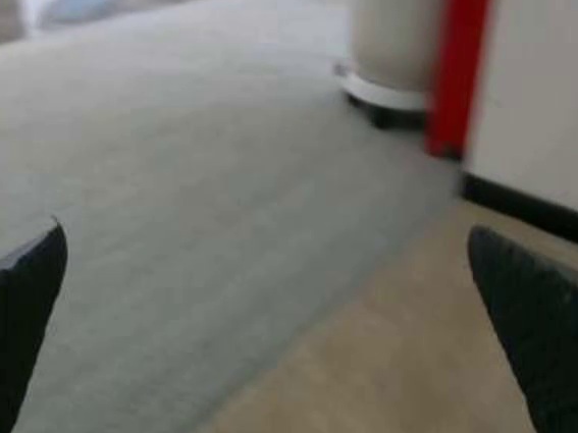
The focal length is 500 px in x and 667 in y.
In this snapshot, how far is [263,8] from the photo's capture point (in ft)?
9.69

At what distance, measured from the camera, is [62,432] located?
0.66 metres

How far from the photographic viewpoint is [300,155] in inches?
55.38

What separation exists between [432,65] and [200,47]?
3.910 ft

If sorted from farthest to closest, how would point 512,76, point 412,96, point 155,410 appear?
point 412,96 → point 512,76 → point 155,410

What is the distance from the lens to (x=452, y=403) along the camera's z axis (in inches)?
29.38

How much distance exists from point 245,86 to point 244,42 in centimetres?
56.7

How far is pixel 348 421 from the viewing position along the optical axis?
711 mm

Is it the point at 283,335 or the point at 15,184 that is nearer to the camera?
the point at 283,335

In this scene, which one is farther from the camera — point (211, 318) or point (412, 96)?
point (412, 96)

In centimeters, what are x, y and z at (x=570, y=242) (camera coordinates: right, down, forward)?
(57.3, 4.2, 108.5)

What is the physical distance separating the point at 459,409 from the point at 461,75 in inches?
29.59

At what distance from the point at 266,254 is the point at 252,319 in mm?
178

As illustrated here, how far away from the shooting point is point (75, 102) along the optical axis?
170.4 cm

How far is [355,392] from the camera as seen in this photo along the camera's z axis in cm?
75.2

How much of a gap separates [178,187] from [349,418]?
692 millimetres

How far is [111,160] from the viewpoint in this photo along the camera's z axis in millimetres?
1346

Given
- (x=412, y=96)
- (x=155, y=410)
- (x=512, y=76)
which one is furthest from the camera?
(x=412, y=96)

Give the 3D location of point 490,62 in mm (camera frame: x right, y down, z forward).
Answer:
(420, -243, 1110)

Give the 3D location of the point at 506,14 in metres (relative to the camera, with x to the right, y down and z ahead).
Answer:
(0.433, -0.305, 1.068)

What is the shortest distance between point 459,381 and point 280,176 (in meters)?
0.65

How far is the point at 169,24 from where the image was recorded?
2.66 metres

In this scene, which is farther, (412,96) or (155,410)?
(412,96)
